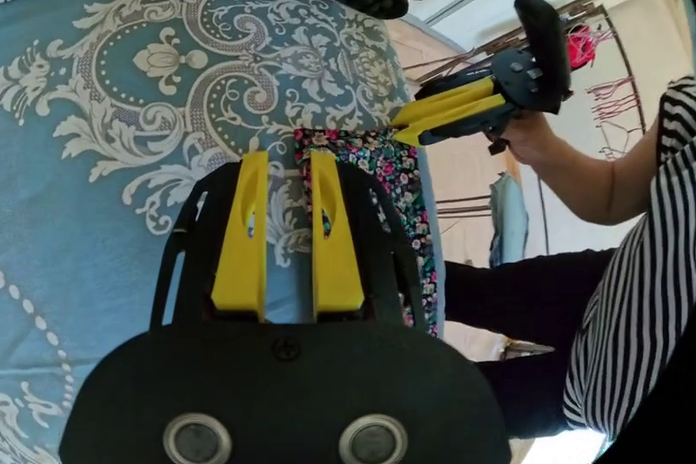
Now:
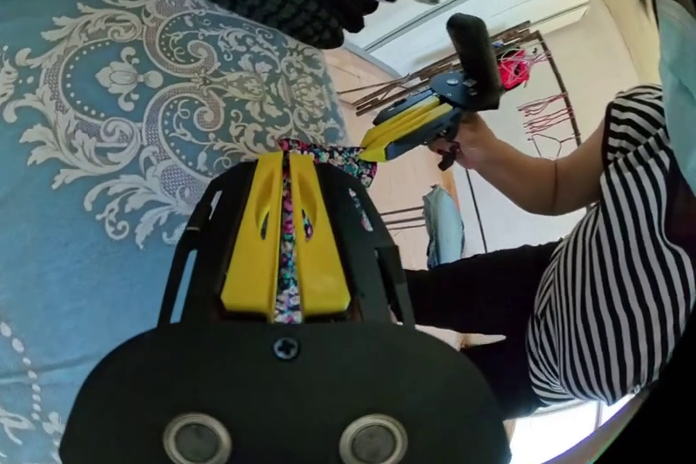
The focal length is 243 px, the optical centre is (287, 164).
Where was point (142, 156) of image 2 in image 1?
[186, 143]
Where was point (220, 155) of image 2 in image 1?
[275, 139]
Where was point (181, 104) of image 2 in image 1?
[229, 84]
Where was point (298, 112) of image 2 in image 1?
[362, 90]
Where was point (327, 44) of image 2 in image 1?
[389, 14]
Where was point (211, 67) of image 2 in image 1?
[262, 42]
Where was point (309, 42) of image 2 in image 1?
[369, 11]
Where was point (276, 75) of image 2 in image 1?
[335, 48]
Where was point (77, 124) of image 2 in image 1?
[114, 113]
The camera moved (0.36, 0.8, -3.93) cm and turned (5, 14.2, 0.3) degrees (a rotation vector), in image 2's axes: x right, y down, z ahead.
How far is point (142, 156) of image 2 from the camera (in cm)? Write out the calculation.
In image 1: (186, 143)
Lens distortion: too large to triangulate
Depth by eye: about 24.6 cm
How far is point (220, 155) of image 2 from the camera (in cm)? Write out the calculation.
In image 1: (275, 139)
Lens distortion: small
Without the rotation = (275, 139) rotated by (-5, -14.2, -0.3) degrees = (213, 160)
Shift in x = 213 - 220 = -7 px, too small to triangulate
Depth by eye: about 31.6 cm
